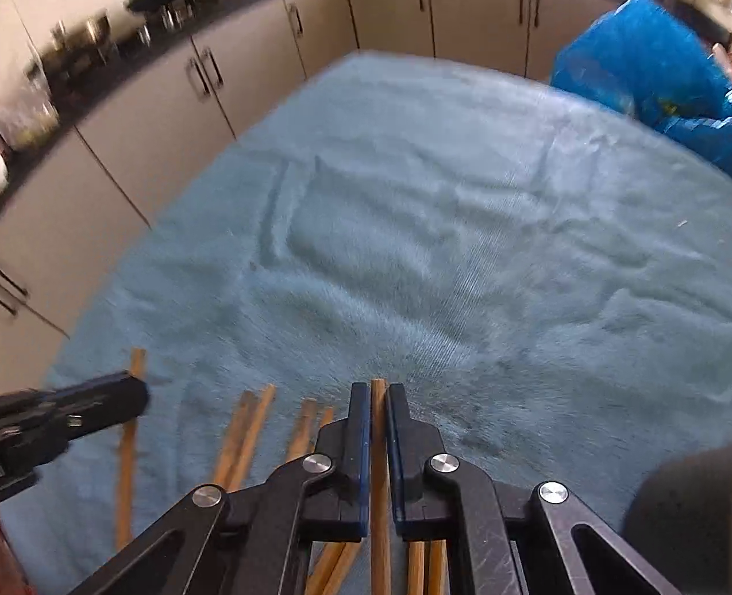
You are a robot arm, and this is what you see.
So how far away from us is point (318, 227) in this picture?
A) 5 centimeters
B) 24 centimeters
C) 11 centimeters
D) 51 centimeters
B
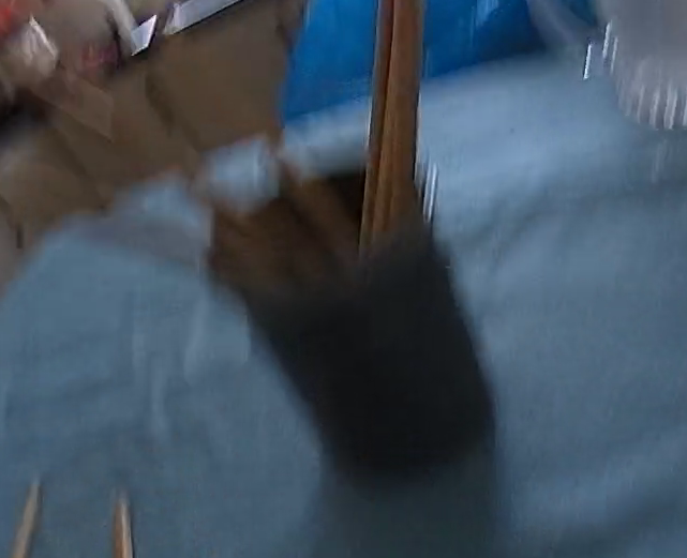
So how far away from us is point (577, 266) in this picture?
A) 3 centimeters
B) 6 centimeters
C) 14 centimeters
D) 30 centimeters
D
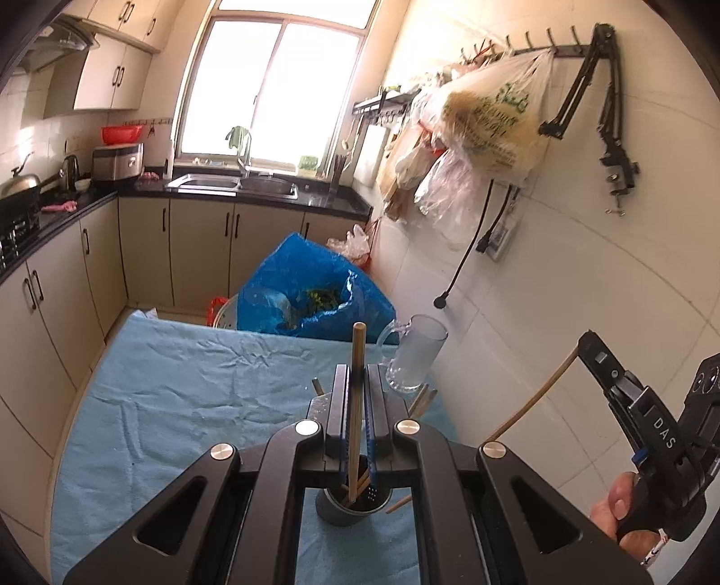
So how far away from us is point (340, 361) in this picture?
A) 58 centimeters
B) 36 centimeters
A
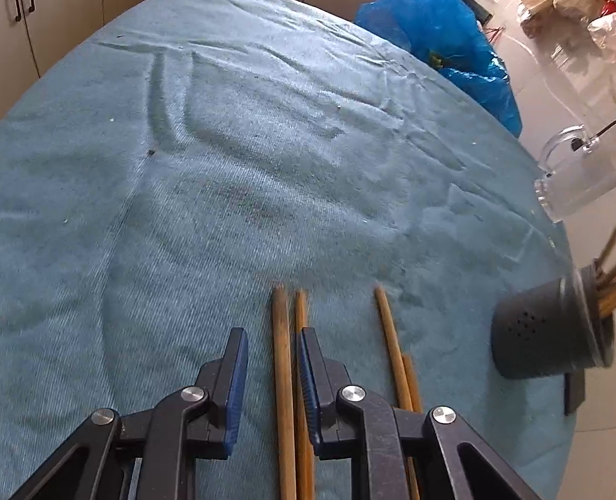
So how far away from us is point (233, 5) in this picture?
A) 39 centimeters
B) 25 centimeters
B
